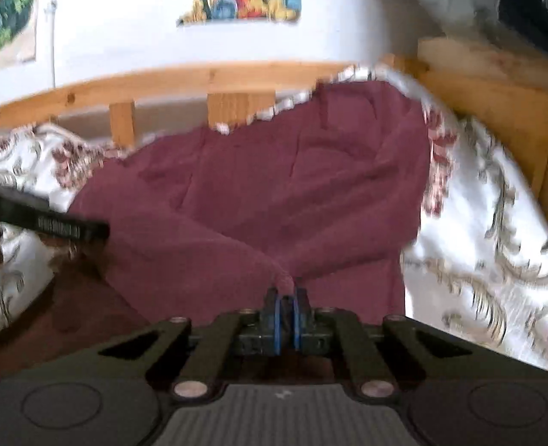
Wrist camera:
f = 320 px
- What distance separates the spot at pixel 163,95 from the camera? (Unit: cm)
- Approximately 50.8 cm
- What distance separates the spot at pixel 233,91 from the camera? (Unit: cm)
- Approximately 51.5 cm
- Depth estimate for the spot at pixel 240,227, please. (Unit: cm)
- Approximately 28.8 cm
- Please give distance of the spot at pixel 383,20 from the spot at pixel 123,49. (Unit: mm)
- Approximately 531 mm
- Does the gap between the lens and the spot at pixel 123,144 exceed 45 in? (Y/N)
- N
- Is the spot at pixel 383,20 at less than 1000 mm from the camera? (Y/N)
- Y
